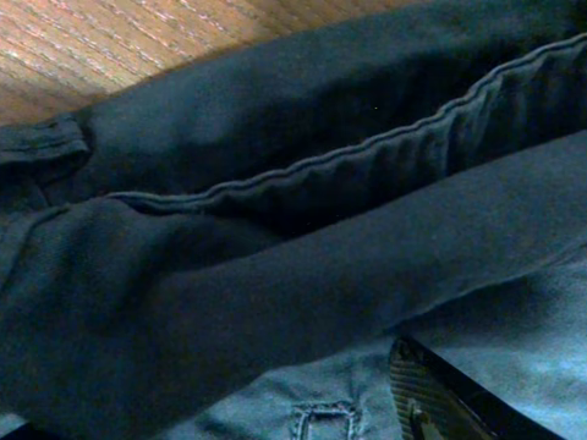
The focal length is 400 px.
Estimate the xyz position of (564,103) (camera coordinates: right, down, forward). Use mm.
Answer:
(71, -31, 107)

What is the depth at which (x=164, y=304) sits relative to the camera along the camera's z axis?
77 mm

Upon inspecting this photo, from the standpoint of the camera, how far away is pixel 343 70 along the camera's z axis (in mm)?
90

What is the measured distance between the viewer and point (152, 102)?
0.272 ft

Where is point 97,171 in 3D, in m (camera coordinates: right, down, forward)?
(-0.043, -0.011, 0.084)

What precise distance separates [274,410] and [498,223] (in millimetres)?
77

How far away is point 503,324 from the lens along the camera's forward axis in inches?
4.60

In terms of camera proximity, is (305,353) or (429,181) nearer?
(305,353)

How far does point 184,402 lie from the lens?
7.3cm

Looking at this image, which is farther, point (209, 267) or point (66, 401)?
point (209, 267)

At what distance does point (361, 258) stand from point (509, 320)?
0.203 ft

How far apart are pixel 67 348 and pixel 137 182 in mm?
37

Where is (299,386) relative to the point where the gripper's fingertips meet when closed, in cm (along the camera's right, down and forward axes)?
(0.7, 1.2, 1.5)

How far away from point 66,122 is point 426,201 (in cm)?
8.0

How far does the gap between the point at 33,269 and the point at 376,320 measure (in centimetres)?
7.0

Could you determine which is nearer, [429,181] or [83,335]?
[83,335]

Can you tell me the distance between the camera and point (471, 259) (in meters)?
0.091

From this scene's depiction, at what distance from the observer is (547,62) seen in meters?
0.100

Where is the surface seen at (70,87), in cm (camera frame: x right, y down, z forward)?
(-4.7, -2.8, 8.1)

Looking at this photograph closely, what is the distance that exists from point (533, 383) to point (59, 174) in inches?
5.95

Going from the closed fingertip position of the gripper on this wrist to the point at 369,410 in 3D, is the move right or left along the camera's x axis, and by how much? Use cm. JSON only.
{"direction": "right", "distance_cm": 2.8}

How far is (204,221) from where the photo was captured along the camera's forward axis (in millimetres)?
88

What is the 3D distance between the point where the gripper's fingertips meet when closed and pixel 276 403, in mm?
24

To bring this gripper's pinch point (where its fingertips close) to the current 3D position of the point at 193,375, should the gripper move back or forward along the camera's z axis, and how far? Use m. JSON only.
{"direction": "back", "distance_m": 0.021}

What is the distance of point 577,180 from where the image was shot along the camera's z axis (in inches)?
3.85
